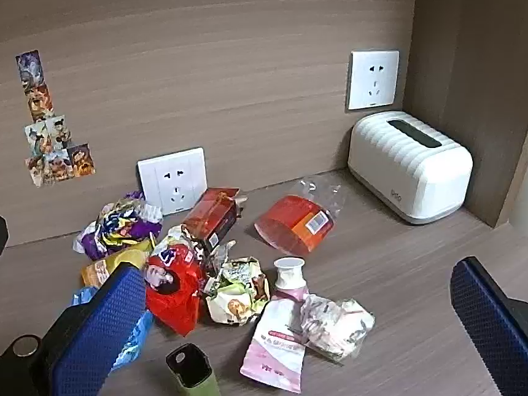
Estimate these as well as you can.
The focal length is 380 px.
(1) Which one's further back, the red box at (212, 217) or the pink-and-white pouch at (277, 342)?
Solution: the red box
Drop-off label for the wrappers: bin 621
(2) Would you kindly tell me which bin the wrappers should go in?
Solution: Bin 621
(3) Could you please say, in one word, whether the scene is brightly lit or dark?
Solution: Bright
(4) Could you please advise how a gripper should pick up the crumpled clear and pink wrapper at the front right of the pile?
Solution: Pinch it gently from above
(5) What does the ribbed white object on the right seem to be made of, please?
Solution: Hard plastic
